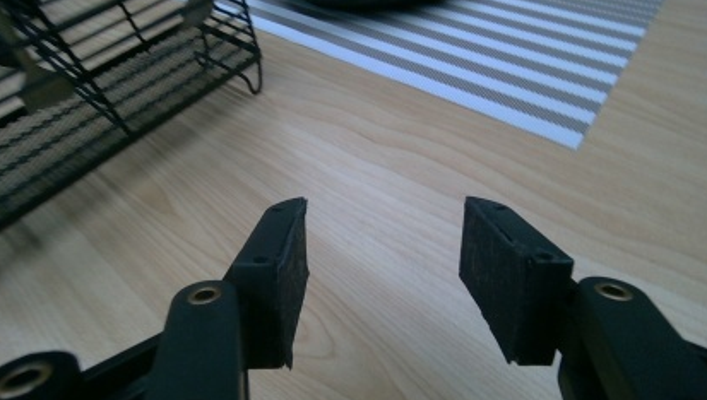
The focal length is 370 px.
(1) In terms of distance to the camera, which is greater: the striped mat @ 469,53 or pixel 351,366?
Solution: The striped mat @ 469,53
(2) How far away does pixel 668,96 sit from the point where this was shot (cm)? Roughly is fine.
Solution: 23 centimetres
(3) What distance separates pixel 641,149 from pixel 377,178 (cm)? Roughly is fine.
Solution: 15 centimetres
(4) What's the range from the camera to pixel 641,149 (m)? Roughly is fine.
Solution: 0.21 metres
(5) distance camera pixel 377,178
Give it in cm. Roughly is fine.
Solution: 21 centimetres
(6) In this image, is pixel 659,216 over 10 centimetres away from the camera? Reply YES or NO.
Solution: YES
